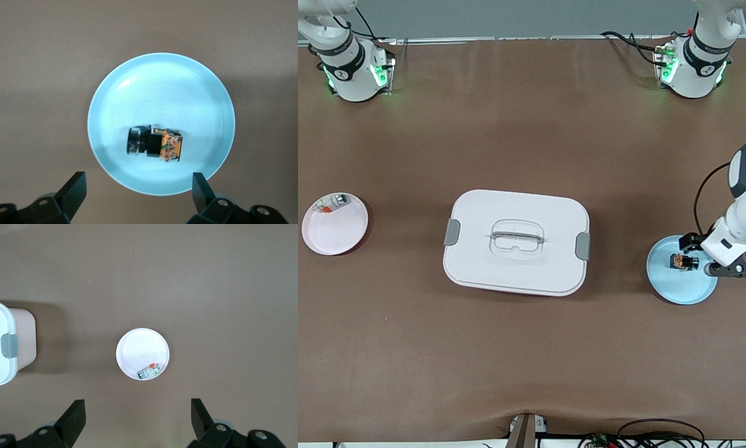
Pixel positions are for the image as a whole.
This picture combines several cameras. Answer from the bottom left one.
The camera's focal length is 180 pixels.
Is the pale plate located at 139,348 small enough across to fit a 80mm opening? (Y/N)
N.
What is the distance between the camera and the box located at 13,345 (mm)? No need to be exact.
490mm.
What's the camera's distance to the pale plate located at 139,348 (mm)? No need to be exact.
629mm.
